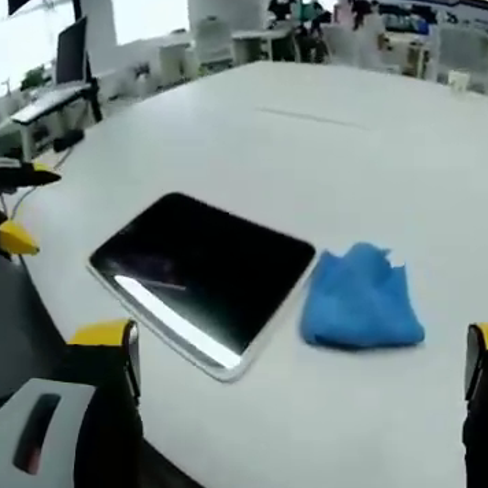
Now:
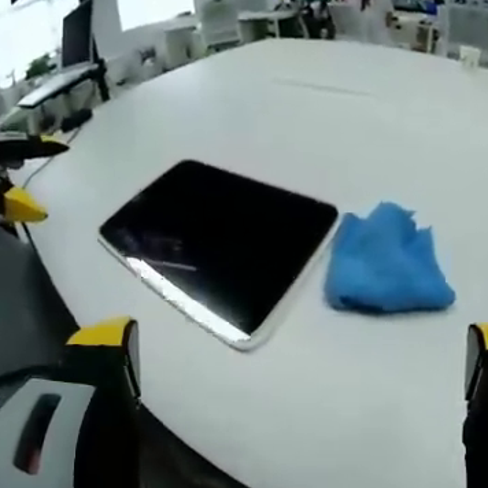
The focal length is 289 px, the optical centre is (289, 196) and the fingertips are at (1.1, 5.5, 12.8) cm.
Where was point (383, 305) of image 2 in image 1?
[356, 342]
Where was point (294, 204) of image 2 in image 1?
[273, 242]
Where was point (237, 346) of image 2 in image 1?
[219, 377]
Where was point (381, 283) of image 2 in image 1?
[355, 321]
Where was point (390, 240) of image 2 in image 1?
[365, 279]
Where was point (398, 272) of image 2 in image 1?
[371, 310]
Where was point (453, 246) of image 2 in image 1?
[430, 276]
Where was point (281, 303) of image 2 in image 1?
[260, 337]
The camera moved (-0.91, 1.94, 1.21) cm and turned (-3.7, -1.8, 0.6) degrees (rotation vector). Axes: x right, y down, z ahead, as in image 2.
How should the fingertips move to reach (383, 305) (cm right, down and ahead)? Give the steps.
In image 1: (356, 342)
Lens distortion: significant, but it mostly cancels in the depth
Corrected for the turn = (356, 342) rotated by (3.7, 1.8, -0.6) degrees = (365, 320)
Shift in x = 365 − 383 = -18 px
Pixels from centre = 365 − 289 = 76 px
Depth = (focal length × move right − pixels from centre × move ahead) / shift = (289 × (-0.91) − 76 × 1.21) / (-18) = (-262.99 − 91.96) / (-18) = -354.95 / (-18) = 19.7 cm
Right of the camera ≈ 6.9 cm
Down from the camera ≈ 8.1 cm
Offset = (right, down, depth) − fingertips = (6.9, 8.1, 19.7) − (1.1, 5.5, 12.8) = (5.8, 2.6, 6.9) cm
Between the fingers? no
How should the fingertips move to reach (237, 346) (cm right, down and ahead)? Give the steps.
In image 1: (219, 377)
Lens distortion: too large to triangulate
Depth ≈ 17.8 cm
Right of the camera ≈ -3.6 cm
Down from the camera ≈ 10.3 cm
Offset = (right, down, depth) − fingertips = (-3.6, 10.3, 17.8) − (1.1, 5.5, 12.8) = (-4.7, 4.8, 5.0) cm
Between the fingers? no
